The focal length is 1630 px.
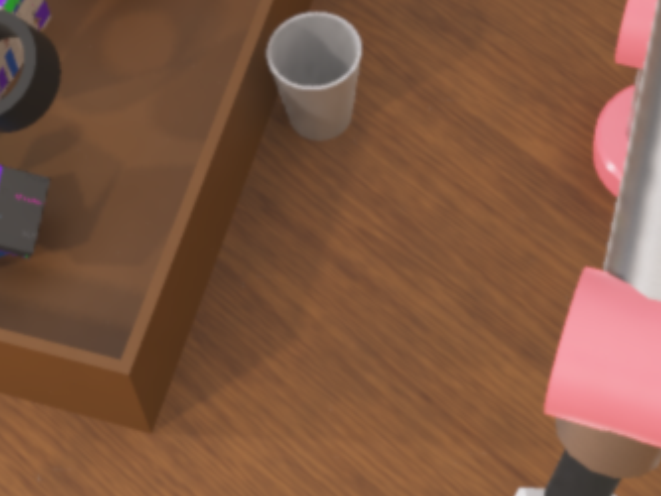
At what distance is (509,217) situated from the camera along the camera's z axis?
4.718 ft

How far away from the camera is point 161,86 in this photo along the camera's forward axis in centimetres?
152.3

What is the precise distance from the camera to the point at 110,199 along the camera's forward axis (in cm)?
146.6

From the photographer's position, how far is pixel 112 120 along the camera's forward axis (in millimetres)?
1507

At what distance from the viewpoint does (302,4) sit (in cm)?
152.8

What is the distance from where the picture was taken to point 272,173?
147.3cm

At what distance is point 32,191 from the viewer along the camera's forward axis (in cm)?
140.1

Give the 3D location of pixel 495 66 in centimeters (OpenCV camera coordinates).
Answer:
(15.0, -16.7, 151.6)

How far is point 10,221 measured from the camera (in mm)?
1391

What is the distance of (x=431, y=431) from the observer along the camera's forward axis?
52.91 inches
